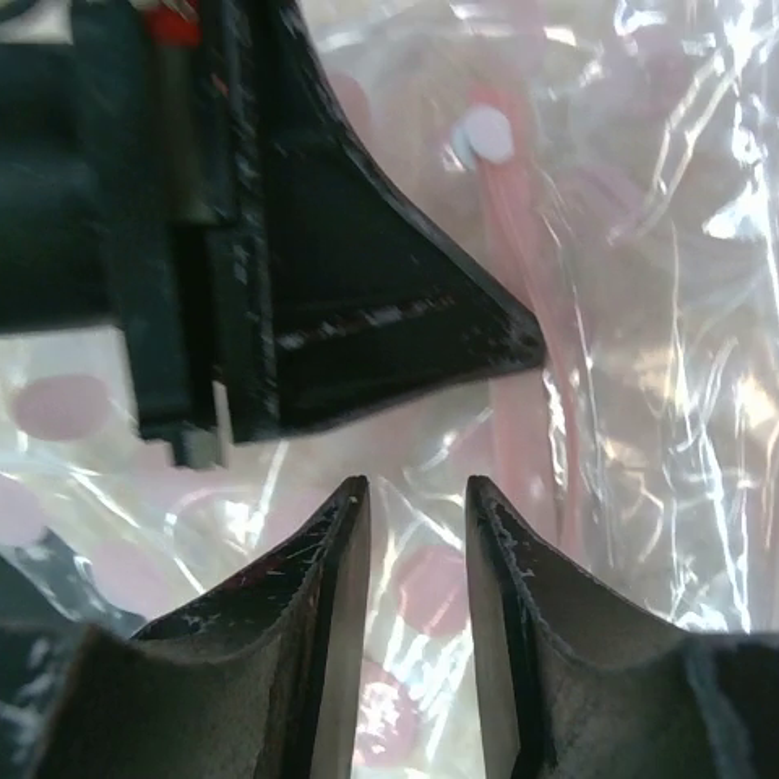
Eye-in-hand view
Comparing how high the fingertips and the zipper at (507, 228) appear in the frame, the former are lower.
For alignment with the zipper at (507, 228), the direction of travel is right.
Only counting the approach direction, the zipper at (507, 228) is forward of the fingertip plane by 9.5 centimeters.
